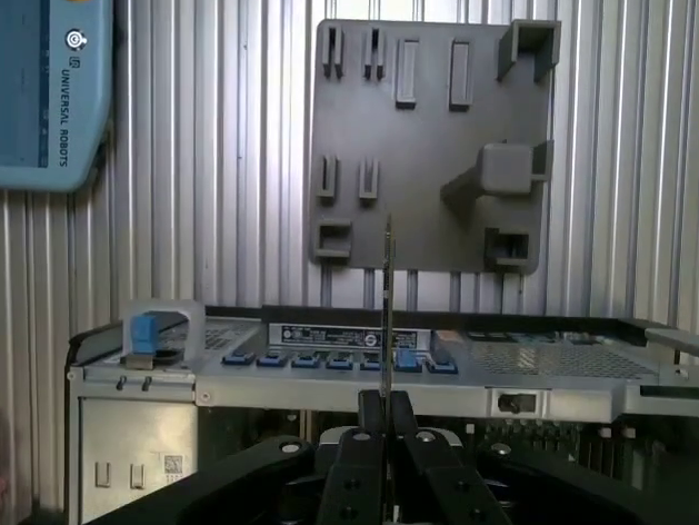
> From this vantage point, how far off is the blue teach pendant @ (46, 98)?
36.5 centimeters
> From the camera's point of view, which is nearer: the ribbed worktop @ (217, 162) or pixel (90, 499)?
pixel (90, 499)
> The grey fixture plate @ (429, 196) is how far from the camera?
38.9 centimeters
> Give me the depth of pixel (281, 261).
40.1 centimeters
